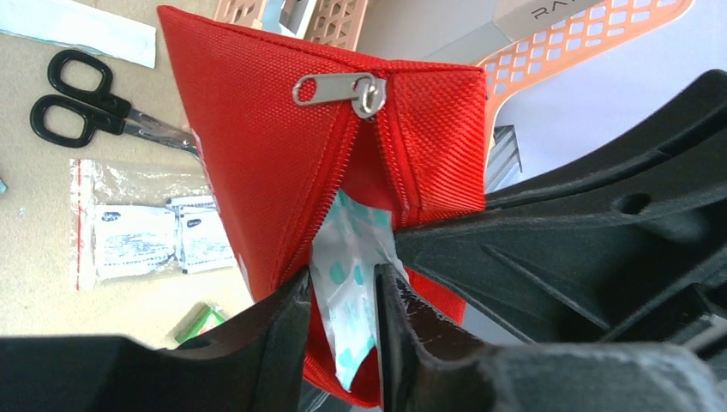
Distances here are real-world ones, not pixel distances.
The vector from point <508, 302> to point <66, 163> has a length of 0.28 metres.
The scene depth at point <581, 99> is 0.59 metres.
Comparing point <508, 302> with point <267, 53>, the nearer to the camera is point <267, 53>.
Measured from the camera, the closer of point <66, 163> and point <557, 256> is point <557, 256>.
